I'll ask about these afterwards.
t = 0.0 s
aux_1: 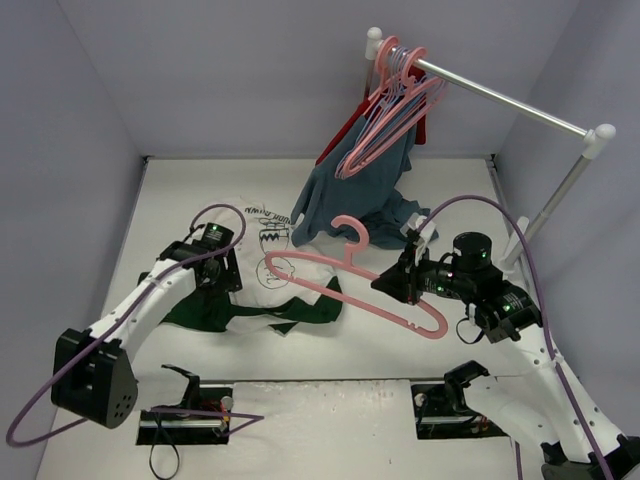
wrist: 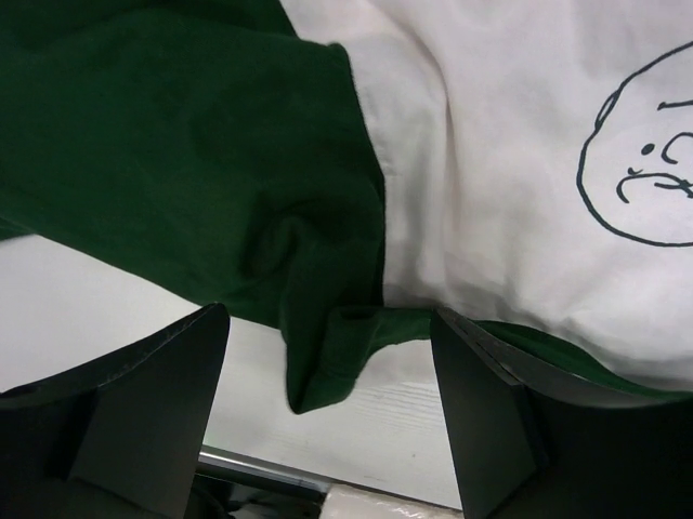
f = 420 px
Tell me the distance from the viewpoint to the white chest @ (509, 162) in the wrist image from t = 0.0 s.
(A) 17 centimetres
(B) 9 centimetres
A

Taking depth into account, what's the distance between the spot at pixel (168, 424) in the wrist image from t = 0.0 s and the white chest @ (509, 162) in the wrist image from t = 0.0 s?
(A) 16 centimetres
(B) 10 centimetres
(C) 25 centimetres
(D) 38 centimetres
A

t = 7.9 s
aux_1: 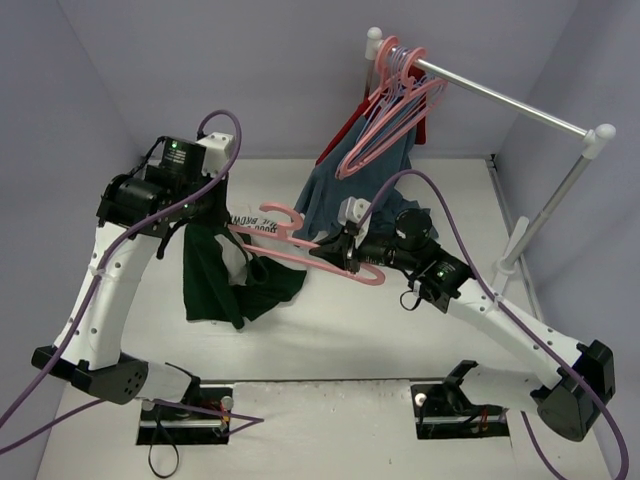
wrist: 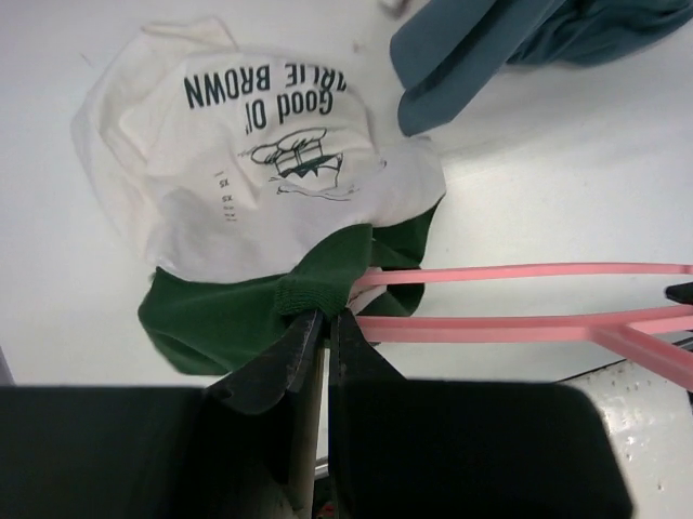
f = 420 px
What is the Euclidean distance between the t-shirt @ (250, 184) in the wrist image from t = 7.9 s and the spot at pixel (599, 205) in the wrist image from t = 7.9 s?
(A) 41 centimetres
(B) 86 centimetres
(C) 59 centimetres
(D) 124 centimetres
A

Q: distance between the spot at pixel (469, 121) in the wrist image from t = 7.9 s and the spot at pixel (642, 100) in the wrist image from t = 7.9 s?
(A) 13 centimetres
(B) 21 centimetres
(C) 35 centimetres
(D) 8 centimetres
B

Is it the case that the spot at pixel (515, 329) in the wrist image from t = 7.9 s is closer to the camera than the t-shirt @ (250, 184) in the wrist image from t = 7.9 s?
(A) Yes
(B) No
A

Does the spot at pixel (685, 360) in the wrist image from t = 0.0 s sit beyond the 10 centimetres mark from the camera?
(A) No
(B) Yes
B

